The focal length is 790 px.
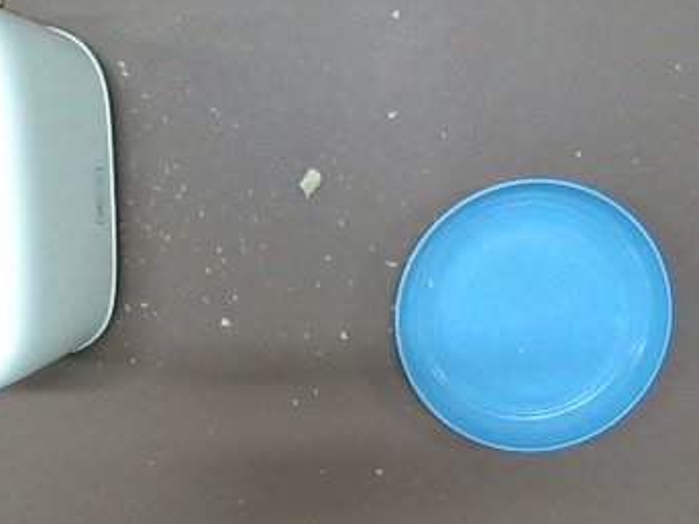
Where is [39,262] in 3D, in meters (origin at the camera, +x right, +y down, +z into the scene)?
(-0.173, 0.000, 0.443)

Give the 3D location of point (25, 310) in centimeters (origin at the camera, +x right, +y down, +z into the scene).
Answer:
(-17.8, 2.7, 43.5)

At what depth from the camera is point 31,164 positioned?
436mm

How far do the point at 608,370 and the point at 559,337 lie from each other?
4.4cm

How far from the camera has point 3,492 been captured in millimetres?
607

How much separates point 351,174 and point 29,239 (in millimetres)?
232

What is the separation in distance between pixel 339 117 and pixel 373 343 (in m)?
0.167

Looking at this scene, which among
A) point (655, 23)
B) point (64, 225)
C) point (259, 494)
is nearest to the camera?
point (64, 225)

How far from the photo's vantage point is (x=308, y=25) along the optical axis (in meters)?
0.565

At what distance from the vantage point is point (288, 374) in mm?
593

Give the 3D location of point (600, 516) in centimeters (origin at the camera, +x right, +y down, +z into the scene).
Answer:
(19.4, 19.7, 60.0)

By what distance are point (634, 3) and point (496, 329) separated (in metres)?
0.250

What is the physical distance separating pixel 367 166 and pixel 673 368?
27.5cm

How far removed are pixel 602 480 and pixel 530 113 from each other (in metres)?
0.283

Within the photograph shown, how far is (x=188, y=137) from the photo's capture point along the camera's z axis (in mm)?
575

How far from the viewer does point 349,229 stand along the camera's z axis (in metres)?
0.580

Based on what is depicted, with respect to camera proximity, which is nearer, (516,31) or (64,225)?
(64,225)

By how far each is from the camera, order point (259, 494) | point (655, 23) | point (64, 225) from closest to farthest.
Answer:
point (64, 225) < point (655, 23) < point (259, 494)

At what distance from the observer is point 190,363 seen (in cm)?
59.3

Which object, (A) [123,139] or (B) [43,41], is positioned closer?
(B) [43,41]

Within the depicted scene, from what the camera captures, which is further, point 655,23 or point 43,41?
point 655,23

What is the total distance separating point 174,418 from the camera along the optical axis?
598 mm

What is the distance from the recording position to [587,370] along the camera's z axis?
58.3 cm
